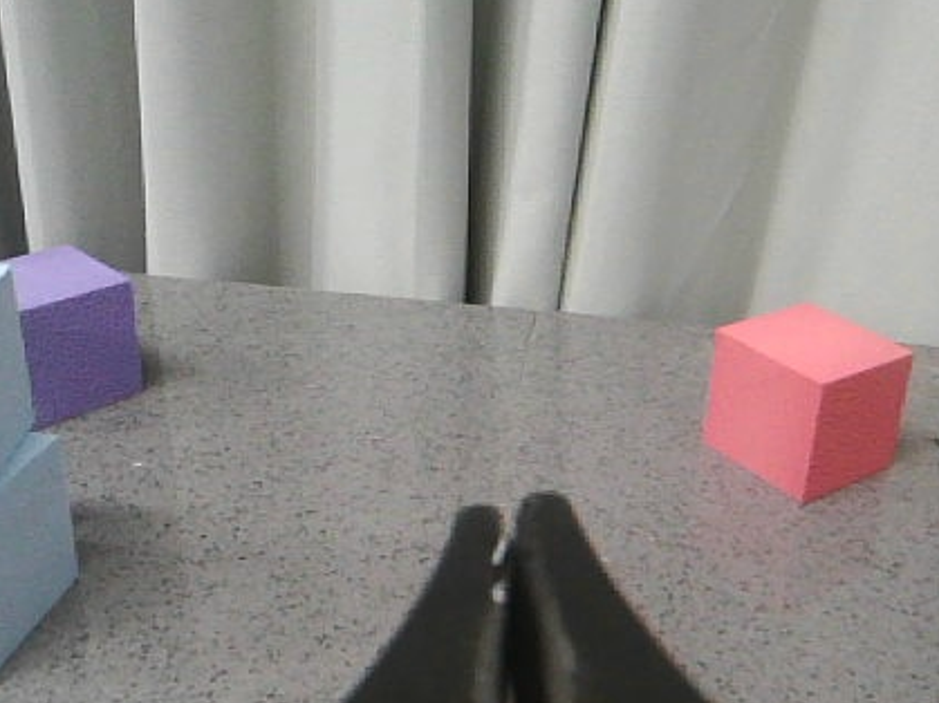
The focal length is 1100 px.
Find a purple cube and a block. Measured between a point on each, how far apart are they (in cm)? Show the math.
Purple cube: at (77, 303), depth ≈ 50.1 cm
Block: at (810, 386), depth ≈ 46.0 cm
Offset in the image plane ≈ 32.2 cm
Depth offset = 50.1 − 46.0 = 4.1 cm
Straight-line distance = √(offset in the image plane² + depth offset²) = √(32.2² + 4.1²) = 32.5 cm
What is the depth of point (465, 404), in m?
0.544
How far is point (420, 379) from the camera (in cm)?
56.6
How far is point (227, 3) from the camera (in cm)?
62.6
